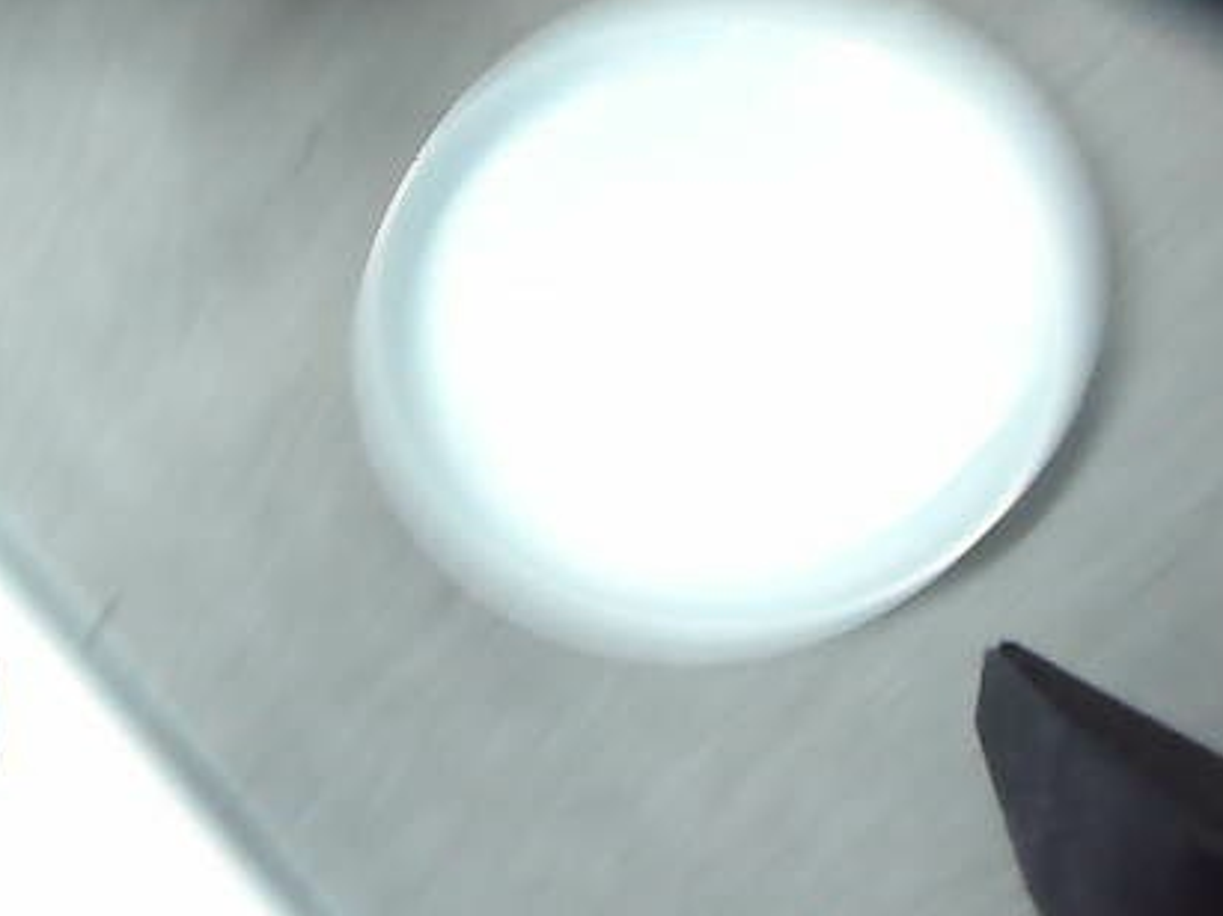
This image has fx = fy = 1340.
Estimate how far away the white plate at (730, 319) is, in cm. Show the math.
True size ≈ 18.4 cm
Edge pixels: (488, 77), (963, 552)
Apparent size = √((963 - 488)² + (552 - 77)²) = 672 px
Distance from the camera = focal length × true size / apparent size = 1340 × 18.4 / 672 = 36.7 cm
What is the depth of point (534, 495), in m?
0.357
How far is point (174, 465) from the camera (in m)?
0.398
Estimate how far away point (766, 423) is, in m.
0.346
